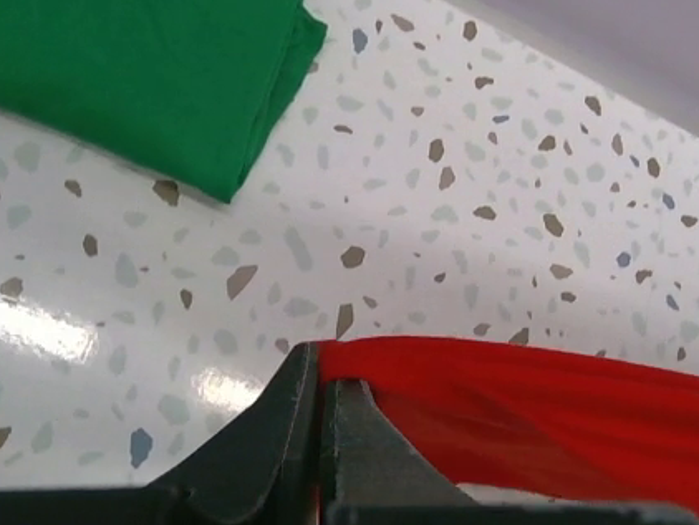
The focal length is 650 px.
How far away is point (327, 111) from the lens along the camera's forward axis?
470mm

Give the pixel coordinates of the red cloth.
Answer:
[615,431]

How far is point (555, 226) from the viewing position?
1.683ft

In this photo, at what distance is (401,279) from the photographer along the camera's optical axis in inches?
18.01

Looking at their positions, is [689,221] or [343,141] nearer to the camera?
[343,141]

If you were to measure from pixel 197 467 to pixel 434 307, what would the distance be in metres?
0.388

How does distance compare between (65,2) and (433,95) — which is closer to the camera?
(65,2)

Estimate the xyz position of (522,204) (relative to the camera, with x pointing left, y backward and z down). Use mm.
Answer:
(-137, -507, -46)

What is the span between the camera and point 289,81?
452 millimetres

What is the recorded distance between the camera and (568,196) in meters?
0.525

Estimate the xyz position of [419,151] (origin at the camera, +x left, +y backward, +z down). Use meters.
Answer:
(-0.053, -0.487, -0.084)

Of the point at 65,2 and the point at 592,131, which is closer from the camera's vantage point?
the point at 65,2

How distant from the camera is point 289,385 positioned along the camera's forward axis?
11.5 cm

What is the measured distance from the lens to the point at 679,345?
525 mm

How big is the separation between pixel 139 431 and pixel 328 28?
1.032 ft

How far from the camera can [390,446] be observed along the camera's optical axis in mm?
89

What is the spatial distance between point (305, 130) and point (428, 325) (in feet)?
0.537

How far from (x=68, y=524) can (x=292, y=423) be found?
6.6 cm
